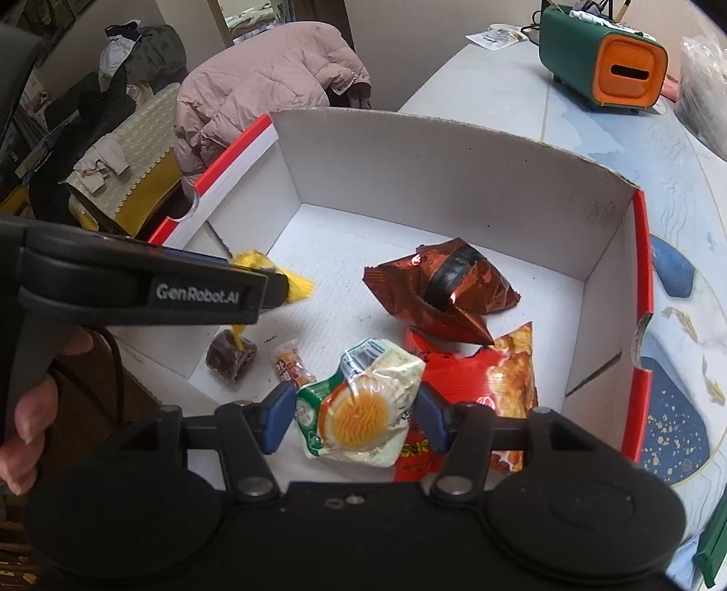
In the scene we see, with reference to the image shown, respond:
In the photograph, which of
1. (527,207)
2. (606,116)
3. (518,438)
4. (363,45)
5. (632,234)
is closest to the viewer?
(518,438)

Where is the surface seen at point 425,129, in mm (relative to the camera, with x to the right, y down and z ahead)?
(45, -117, 196)

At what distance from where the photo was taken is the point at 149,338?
20.0 cm

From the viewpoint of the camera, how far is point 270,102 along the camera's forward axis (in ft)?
2.146

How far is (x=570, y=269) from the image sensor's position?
0.742ft

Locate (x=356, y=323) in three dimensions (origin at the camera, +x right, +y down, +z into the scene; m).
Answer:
(-0.001, 0.011, 0.248)

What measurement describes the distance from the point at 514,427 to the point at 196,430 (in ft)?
0.291

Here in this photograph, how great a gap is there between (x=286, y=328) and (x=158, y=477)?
0.674ft

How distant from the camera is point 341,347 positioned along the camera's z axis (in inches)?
9.48

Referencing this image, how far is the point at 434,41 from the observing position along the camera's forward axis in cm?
76.9

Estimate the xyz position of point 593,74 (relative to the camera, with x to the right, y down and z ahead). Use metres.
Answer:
(0.320, -0.316, 0.286)

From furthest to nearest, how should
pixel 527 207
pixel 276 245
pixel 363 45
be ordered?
pixel 363 45 > pixel 276 245 > pixel 527 207

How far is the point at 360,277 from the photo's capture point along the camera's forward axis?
26.6 cm

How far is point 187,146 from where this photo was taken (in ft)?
2.489

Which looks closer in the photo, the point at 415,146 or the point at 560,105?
the point at 415,146

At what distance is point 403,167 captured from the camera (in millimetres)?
231

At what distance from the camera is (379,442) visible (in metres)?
0.125

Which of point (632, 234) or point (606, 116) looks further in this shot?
point (606, 116)

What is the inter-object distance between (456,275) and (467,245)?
3.0cm

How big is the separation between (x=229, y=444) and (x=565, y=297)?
0.822 ft

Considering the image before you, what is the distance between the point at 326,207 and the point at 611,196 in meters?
0.241

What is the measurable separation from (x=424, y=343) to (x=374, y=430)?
83 mm

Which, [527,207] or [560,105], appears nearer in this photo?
[527,207]
